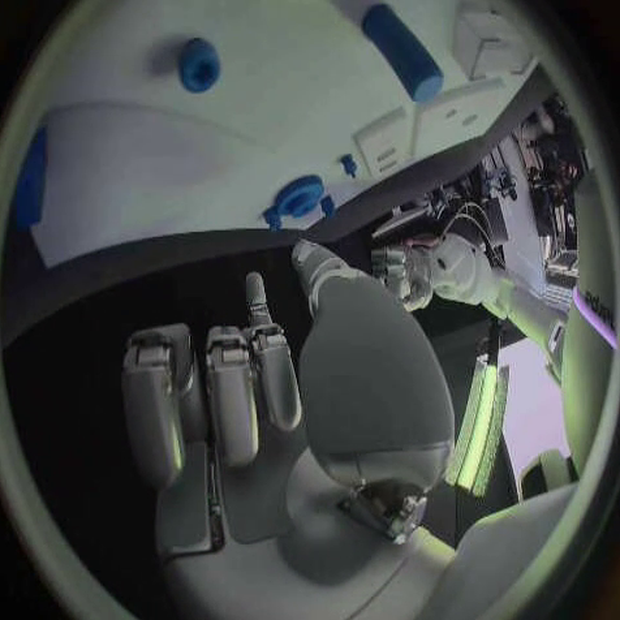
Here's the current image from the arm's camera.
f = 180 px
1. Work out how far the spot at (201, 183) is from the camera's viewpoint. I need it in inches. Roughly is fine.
4 in
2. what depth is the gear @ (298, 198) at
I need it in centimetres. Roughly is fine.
18 cm
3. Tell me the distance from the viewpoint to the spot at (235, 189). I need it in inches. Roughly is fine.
5 in
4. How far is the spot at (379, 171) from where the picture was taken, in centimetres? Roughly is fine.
20 cm
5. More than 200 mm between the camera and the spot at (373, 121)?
no
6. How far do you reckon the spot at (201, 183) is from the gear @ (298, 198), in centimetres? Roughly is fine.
11 cm
